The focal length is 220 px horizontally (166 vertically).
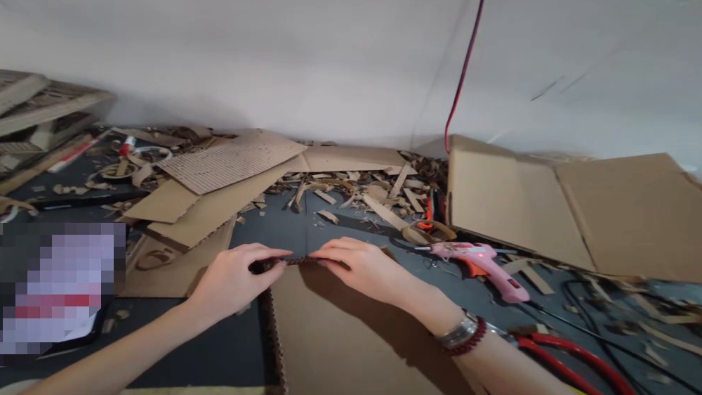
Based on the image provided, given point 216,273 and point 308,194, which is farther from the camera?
point 308,194

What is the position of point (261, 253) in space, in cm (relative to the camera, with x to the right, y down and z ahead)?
(-10.2, 8.5, 23.6)

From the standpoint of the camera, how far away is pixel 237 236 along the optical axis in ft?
0.98

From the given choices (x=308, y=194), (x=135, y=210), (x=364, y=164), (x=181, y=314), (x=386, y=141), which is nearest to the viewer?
(x=181, y=314)

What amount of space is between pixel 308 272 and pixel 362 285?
2.95 inches

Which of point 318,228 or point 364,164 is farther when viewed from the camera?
point 364,164

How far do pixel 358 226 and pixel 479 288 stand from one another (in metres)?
0.20

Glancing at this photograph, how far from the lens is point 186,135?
0.44 m

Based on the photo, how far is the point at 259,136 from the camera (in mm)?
470

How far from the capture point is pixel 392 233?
39.8 centimetres

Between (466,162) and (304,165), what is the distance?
0.34 m

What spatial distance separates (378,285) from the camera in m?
0.24

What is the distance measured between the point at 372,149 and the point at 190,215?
472mm

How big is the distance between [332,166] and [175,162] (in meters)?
0.31

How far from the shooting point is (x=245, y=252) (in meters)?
0.23

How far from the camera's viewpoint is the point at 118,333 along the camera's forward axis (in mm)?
172

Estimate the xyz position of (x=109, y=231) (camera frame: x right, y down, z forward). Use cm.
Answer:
(-29.3, 5.5, 21.4)

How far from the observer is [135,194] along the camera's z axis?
0.948 feet

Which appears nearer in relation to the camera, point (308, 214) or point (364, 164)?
point (308, 214)

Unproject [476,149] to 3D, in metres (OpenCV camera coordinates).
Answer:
(0.277, -0.145, 0.586)

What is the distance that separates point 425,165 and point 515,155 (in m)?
0.21

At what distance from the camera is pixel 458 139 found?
1.896 ft

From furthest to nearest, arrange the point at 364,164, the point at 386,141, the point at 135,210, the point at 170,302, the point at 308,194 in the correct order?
the point at 386,141
the point at 364,164
the point at 308,194
the point at 135,210
the point at 170,302
